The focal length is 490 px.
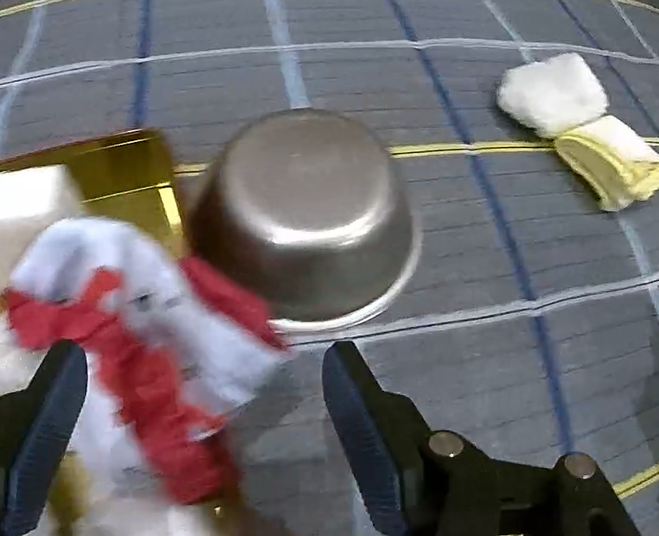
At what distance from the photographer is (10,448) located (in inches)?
2.60

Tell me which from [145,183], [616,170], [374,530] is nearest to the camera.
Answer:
[374,530]

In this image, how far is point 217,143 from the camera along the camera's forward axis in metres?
0.28

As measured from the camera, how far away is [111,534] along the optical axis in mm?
144

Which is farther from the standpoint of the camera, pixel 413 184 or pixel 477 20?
pixel 477 20

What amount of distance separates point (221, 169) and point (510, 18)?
32.7 centimetres

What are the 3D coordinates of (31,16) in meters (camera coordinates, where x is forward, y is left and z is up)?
(0.324, 0.254, 0.223)

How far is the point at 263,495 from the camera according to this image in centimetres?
18.8

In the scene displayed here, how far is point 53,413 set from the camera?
0.08 metres

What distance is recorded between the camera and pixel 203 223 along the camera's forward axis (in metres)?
0.23

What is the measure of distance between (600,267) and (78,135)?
1.102ft

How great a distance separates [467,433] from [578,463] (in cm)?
13.6

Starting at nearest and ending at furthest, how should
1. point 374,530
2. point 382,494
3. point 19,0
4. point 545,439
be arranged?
point 382,494, point 374,530, point 545,439, point 19,0

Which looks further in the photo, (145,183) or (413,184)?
(413,184)

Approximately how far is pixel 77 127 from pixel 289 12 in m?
0.19

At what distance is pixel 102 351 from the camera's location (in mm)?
162

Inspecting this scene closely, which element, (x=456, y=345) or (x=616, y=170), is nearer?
(x=456, y=345)

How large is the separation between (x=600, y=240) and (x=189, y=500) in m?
0.27

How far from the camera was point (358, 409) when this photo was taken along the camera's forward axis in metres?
0.10

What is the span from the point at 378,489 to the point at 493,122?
285mm

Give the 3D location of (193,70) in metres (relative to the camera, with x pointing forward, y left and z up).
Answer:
(0.304, 0.090, 0.137)

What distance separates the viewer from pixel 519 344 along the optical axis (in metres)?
0.23

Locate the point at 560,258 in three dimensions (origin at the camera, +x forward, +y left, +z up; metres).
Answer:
(0.263, -0.138, 0.002)
